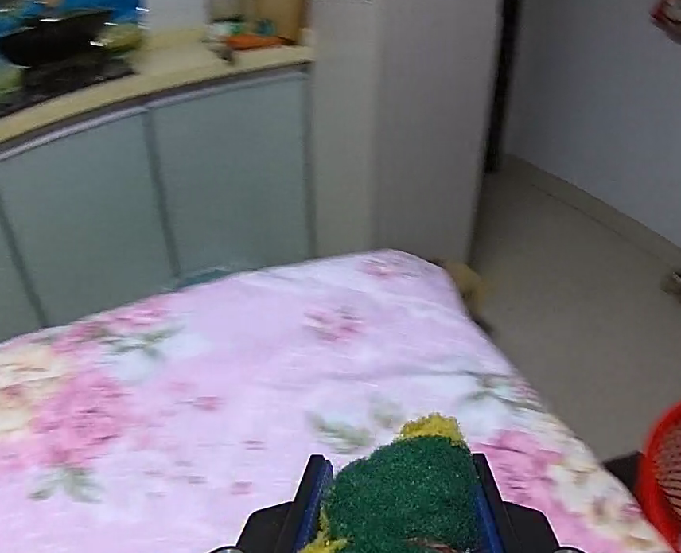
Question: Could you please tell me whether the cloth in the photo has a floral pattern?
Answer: Yes, the cloth has a floral pattern.

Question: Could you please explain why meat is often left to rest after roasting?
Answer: Resting lets the juices settle back through the meat, so less is lost when it is carved.

Question: Relative to the camera, is the pink floral table near (114, 396) farther off than the spot at pixel (474, 165)? Format: JSON
Answer: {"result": false}

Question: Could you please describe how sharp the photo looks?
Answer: The photo looks rather soft, with some blur, especially in the background.

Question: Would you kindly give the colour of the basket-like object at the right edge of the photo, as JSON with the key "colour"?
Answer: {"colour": "red"}

